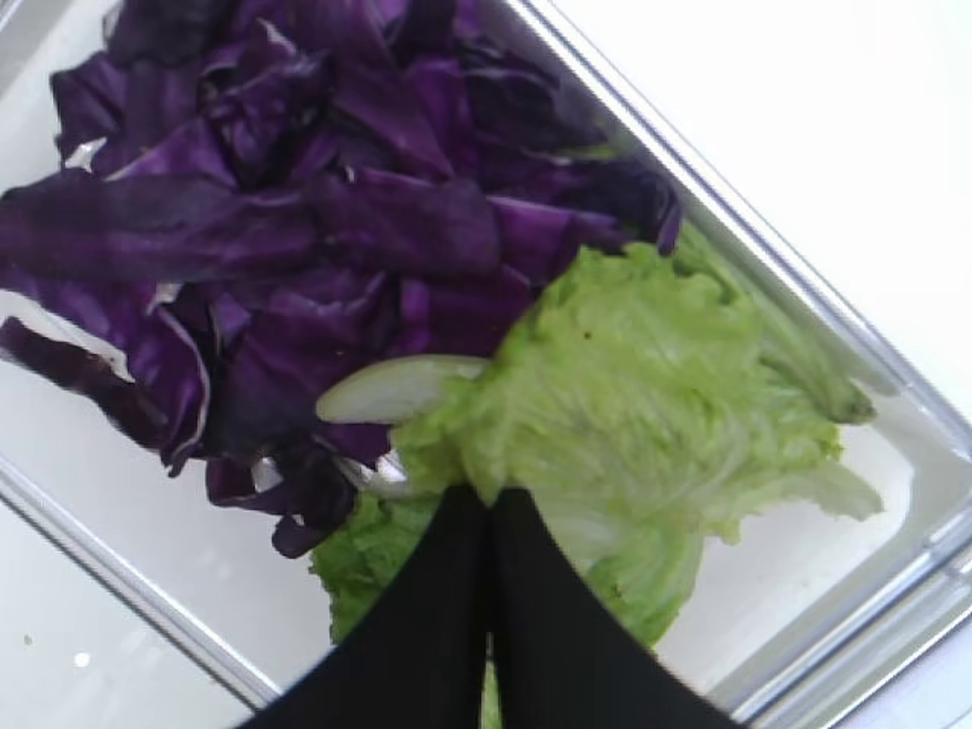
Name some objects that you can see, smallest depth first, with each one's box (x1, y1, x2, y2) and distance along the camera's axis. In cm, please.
purple cabbage piece: [0, 0, 680, 556]; 14.9 cm
clear plastic tray: [0, 0, 972, 729]; 19.2 cm

